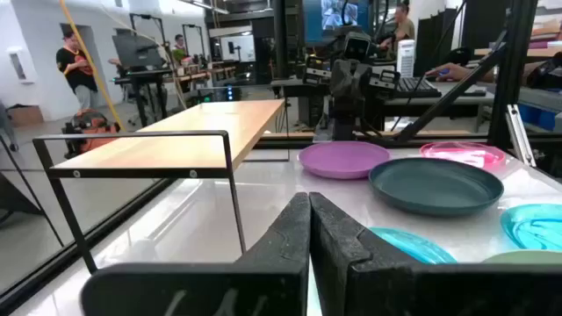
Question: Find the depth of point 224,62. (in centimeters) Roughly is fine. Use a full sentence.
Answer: The distance from the camera to point 224,62 is 394 cm.

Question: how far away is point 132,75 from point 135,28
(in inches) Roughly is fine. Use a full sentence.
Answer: The distance from point 135,28 to point 132,75 is 32 in.

